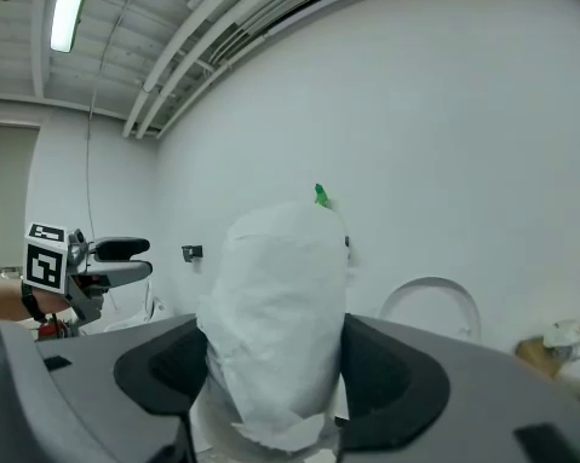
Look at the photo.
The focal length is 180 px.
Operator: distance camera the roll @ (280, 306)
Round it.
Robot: Approx. 0.07m.
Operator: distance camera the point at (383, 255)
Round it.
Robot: Approx. 0.67m.
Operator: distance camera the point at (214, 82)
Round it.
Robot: Approx. 1.29m.
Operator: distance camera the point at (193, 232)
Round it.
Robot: Approx. 1.44m.
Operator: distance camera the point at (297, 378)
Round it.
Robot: Approx. 0.07m.
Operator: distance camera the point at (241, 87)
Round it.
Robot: Approx. 1.09m.
